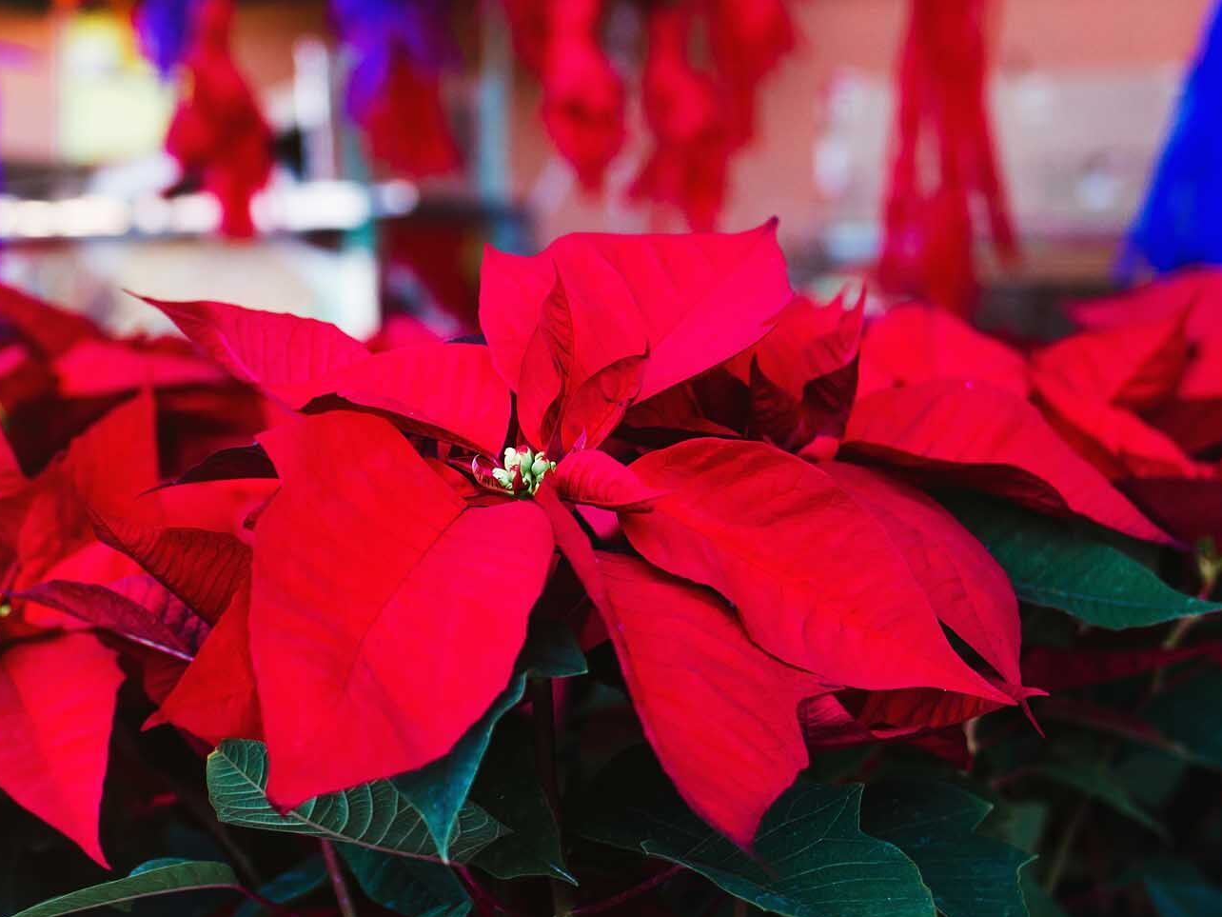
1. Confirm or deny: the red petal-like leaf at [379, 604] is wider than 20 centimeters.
no
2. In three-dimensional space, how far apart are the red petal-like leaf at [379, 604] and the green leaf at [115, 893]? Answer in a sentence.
Going straight from the red petal-like leaf at [379, 604] to the green leaf at [115, 893] covers 12.2 centimeters.
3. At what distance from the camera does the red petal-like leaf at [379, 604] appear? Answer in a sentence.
In this image, the depth of the red petal-like leaf at [379, 604] is roughly 45.9 centimeters.
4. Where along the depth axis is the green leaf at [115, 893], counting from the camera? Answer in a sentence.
The camera sees the green leaf at [115, 893] at a depth of 51.2 centimeters.
